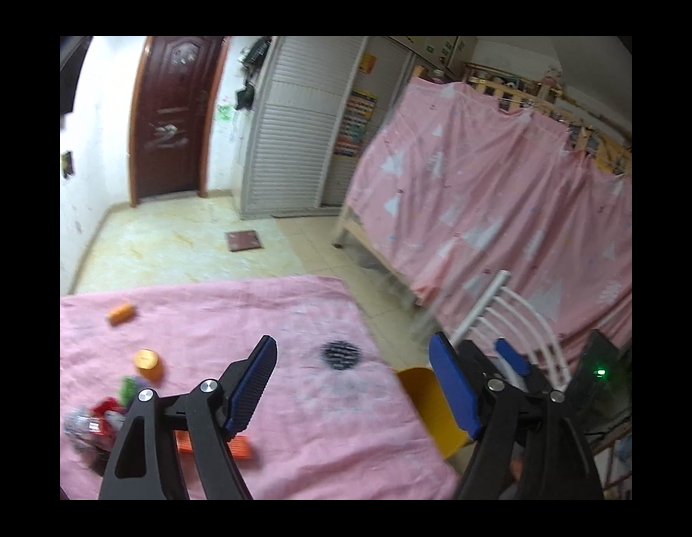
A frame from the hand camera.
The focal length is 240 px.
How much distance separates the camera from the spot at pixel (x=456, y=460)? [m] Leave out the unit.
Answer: 0.78
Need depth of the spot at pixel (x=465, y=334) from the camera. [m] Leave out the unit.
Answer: 0.59
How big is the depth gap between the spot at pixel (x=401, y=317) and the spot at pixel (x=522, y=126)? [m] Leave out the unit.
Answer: 0.72
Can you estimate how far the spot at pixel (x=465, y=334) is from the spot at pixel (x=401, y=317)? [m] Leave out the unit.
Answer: 0.95
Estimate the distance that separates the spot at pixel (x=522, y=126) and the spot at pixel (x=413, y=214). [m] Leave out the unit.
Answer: 0.87
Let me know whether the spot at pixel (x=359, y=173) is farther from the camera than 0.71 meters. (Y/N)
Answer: Y.
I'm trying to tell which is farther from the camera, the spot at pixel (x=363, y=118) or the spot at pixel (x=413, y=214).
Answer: spot at pixel (x=363, y=118)
